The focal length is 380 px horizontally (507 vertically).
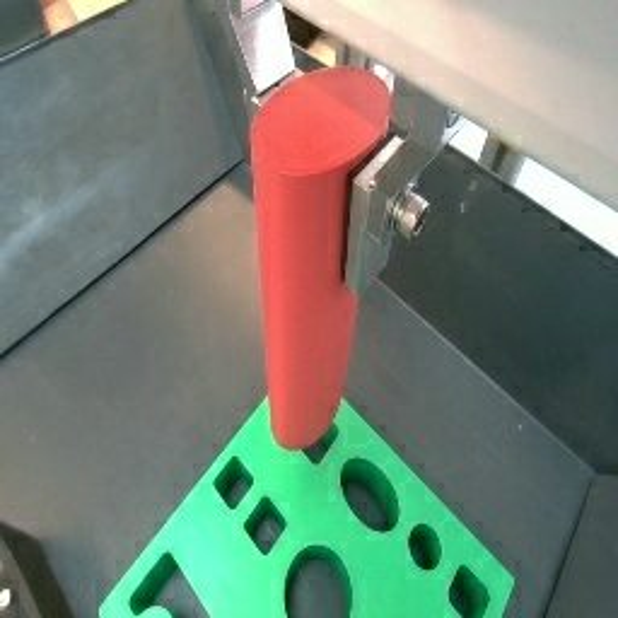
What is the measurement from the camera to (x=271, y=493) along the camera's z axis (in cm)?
32.0

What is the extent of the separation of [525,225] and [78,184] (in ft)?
1.60

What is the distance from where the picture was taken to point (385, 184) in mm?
106

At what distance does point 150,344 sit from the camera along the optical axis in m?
0.44

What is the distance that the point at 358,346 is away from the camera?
17.49 inches

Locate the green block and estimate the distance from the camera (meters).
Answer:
(315, 544), 0.304 meters

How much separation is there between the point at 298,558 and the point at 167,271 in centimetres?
31.1

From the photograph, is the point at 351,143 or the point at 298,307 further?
the point at 298,307

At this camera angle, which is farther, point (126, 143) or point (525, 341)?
point (126, 143)

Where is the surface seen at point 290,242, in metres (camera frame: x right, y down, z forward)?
(-0.004, -0.016, 0.122)

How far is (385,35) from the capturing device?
0.260ft

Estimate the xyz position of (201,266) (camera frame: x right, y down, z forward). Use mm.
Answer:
(-131, -41, 491)

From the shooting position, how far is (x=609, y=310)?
32.7 centimetres

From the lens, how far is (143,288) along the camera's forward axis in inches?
18.65

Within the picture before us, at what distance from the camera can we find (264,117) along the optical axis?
118 millimetres

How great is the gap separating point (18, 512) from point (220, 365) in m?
0.21

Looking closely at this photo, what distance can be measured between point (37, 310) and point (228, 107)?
0.32m

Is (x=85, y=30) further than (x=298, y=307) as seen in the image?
Yes
